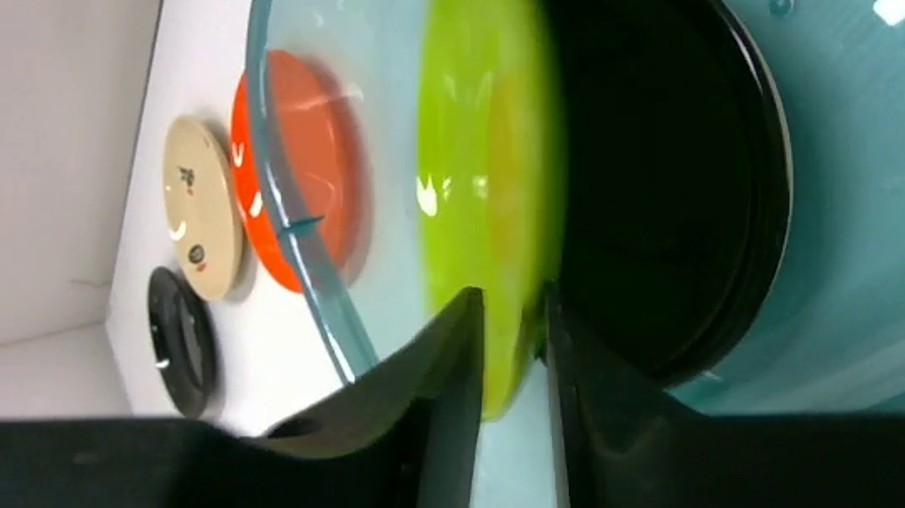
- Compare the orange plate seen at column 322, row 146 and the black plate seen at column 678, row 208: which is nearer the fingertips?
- The black plate is the nearer one.
